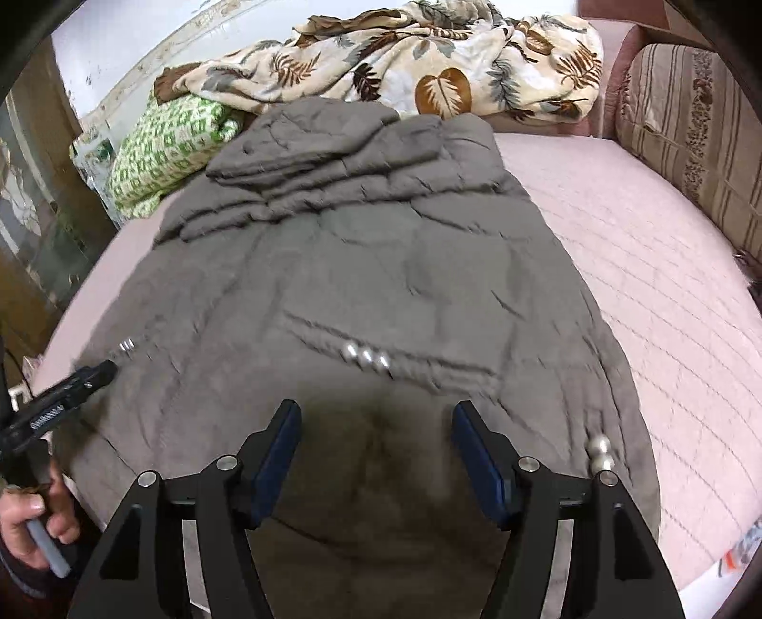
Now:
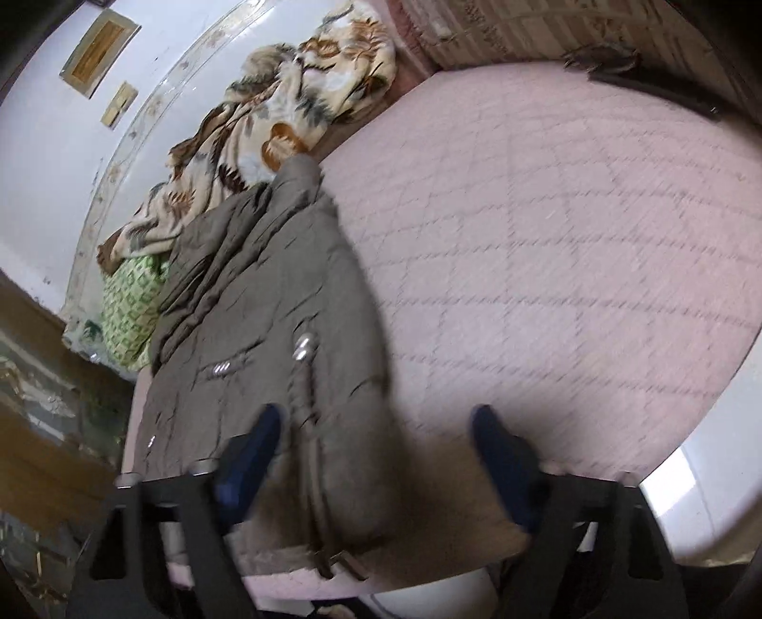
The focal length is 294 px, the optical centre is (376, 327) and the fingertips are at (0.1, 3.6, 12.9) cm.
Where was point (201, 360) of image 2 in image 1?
[283, 295]
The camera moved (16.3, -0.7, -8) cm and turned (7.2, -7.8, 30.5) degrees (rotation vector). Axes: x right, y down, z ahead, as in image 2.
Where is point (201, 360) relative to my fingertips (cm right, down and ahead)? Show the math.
Match in image 1: (283, 295)
Lens distortion: too large to triangulate
Depth by eye ~ 29.0 cm
Right of the camera ~ -19.9 cm
Down from the camera ~ 3.7 cm
From the fingertips = (right, down, depth) - fingertips = (-19.9, 3.7, 29.0) - (0.1, 3.6, 12.9) = (-20.0, 0.1, 16.1) cm
Would closing now pinch that exact spot? no
